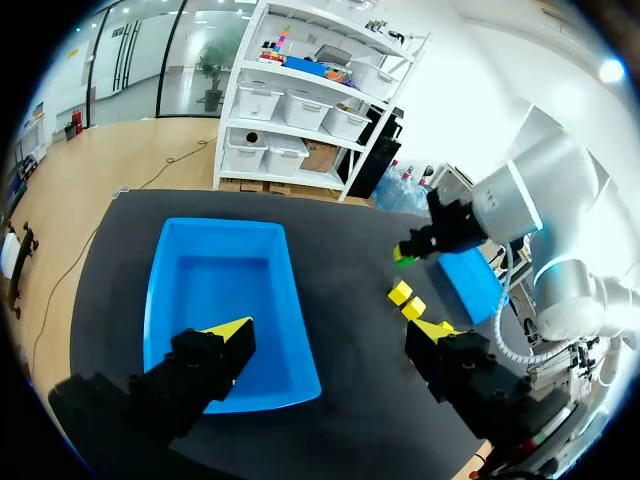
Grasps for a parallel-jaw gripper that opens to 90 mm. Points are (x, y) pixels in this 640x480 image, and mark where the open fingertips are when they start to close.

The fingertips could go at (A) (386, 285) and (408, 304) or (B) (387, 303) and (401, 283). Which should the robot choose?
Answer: B

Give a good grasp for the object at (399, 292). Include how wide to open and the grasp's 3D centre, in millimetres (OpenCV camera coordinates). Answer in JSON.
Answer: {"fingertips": [[388, 304], [398, 280]], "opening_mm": 73, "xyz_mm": [123, 91, 385]}

